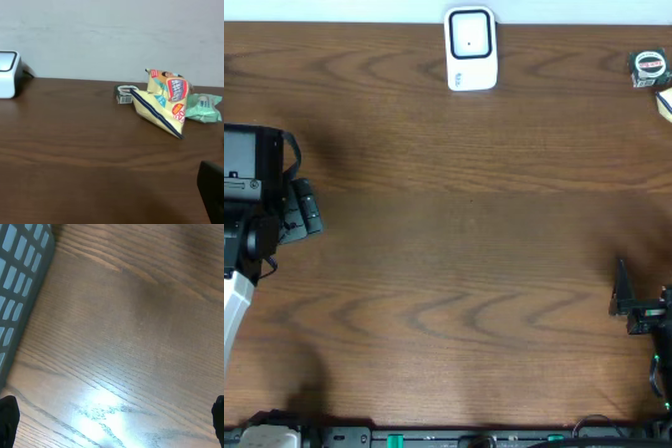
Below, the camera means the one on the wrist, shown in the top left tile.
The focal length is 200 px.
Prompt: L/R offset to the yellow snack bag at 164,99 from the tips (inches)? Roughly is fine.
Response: right by 6in

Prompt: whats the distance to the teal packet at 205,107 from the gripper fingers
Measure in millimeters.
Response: 416mm

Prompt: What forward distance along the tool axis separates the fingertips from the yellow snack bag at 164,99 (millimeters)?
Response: 307mm

